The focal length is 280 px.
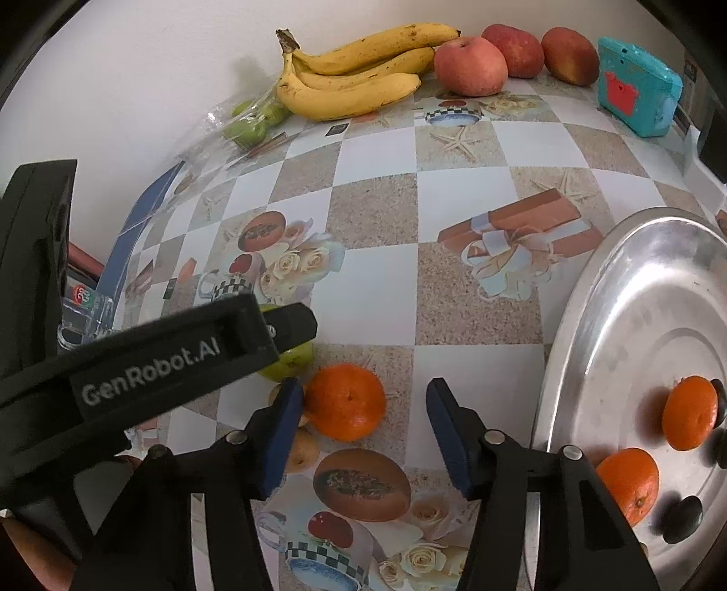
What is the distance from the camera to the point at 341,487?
12.4cm

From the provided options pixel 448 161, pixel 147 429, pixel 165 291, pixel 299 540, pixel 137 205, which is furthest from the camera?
pixel 137 205

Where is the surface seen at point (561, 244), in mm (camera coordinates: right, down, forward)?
(112, -38, 124)

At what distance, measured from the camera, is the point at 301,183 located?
0.716 feet

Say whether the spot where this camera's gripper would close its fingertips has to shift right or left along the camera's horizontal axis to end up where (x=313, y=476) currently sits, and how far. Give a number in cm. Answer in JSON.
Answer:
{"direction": "left", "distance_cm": 2.7}

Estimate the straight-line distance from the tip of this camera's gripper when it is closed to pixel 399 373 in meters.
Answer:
0.020

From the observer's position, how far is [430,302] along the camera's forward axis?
143mm

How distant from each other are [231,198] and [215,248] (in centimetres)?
6.4

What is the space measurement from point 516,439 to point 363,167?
0.681ft

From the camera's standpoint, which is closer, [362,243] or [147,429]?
[362,243]

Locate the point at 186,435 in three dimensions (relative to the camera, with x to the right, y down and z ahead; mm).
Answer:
(-140, 97, 173)

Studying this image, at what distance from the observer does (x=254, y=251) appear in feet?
0.690

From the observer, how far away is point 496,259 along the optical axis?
5.39 inches

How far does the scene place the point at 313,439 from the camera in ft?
0.436

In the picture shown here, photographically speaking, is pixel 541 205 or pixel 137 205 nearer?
pixel 541 205

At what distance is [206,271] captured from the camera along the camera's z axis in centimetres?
23.0

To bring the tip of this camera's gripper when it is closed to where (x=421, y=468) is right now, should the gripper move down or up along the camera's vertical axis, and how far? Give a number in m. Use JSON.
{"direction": "down", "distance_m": 0.037}

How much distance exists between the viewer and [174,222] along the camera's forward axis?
0.299m

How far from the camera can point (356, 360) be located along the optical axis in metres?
0.148

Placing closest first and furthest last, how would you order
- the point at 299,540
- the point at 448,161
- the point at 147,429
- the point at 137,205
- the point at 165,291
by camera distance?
the point at 299,540, the point at 448,161, the point at 147,429, the point at 165,291, the point at 137,205

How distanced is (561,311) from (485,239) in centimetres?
5.9

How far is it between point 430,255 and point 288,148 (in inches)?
8.27

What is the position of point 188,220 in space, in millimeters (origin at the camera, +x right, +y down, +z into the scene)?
(-213, -113, 282)

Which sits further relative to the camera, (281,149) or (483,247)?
(281,149)

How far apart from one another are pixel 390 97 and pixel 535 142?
5.55 inches

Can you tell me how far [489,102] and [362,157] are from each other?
137 millimetres

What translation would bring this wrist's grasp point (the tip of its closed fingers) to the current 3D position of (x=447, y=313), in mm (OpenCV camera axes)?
(43, -36, 9)
